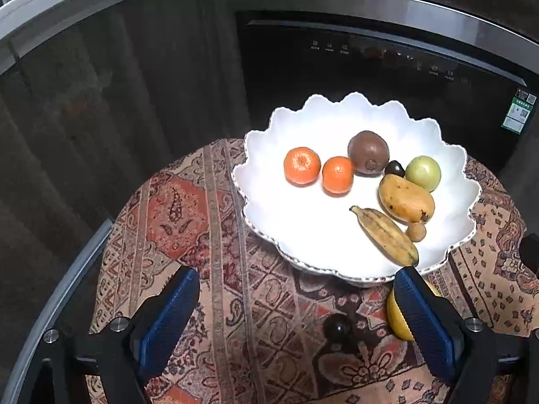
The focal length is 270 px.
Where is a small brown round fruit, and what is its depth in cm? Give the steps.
Position in the image: (369, 153)
Endpoints: (368, 130), (368, 174)
Apparent size = 174 - 130 = 44 px
Real size: about 5.8 cm
Depth = focal length * real size / apparent size = 270 * 5.8 / 44 = 35.6 cm
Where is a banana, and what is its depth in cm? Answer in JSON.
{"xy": [379, 227], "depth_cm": 27.8}
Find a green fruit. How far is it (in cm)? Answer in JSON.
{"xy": [423, 171], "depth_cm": 30.8}
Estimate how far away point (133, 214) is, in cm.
33.9
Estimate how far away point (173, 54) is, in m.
0.412
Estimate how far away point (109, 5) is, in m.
0.249
